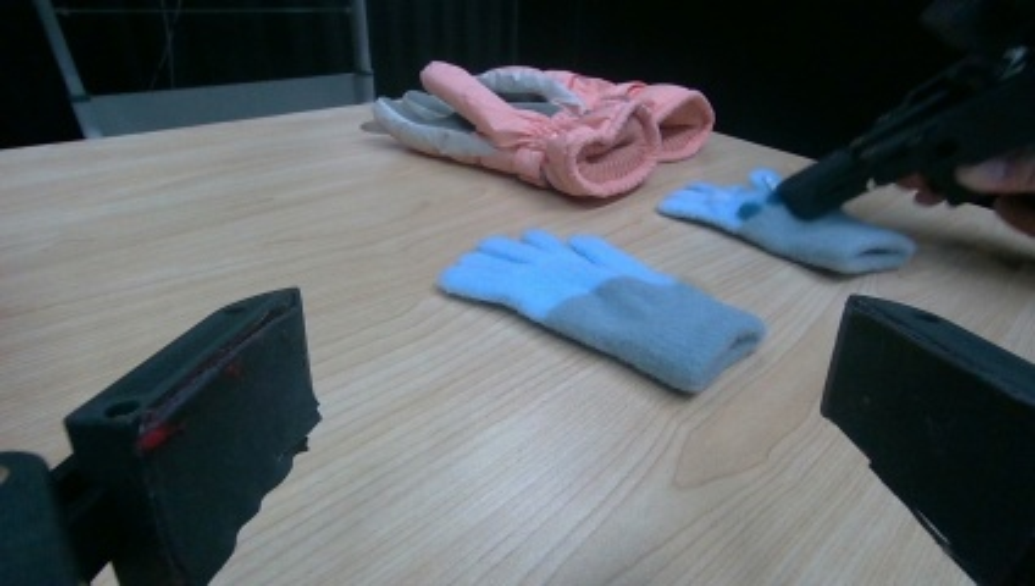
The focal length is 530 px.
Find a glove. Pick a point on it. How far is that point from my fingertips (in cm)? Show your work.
Where the fingertips would meet: at (565, 323), depth ~ 11.2 cm
Glove: at (818, 240), depth ~ 27.7 cm
Ahead = object depth - fingertip depth = 27.7 - 11.2 = 16.5 cm
Right of the fingertips ~ 14.9 cm
Down from the fingertips ~ -3.4 cm
Straight-line distance = sqrt(ahead**2 + right**2 + down**2) = sqrt(16.5**2 + 14.9**2 + (-3.4)**2) = 22.5 cm
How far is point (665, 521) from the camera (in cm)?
14.6
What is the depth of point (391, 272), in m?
0.253
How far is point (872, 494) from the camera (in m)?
0.157
